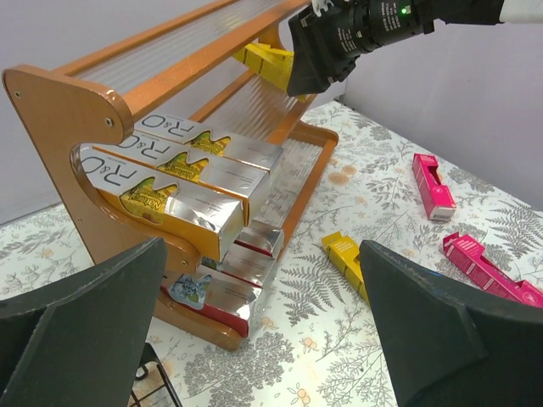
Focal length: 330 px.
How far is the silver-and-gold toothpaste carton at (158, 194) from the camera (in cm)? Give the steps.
True size ≈ 5.1 cm
Opposite edges: (147, 225), (166, 175)
Size in pixels = √((166 − 147)² + (225 − 175)²) = 53 px
Depth = focal length × true size ÷ size in pixels = 330 × 5.1 ÷ 53 = 31.8 cm
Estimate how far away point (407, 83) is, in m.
0.764
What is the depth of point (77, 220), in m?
0.335
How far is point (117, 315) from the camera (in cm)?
10.3
